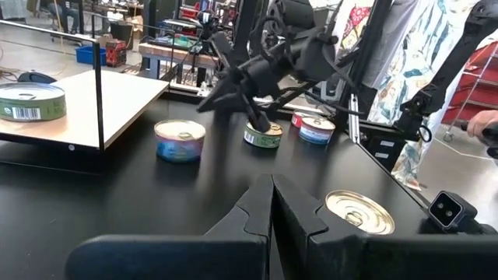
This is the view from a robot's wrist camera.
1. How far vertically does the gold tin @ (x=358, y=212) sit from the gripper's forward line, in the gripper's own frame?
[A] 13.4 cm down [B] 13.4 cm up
[A] 13.4 cm down
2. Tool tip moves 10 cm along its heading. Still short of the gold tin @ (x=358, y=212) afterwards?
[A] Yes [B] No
[A] Yes
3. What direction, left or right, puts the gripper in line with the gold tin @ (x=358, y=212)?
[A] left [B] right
[B] right
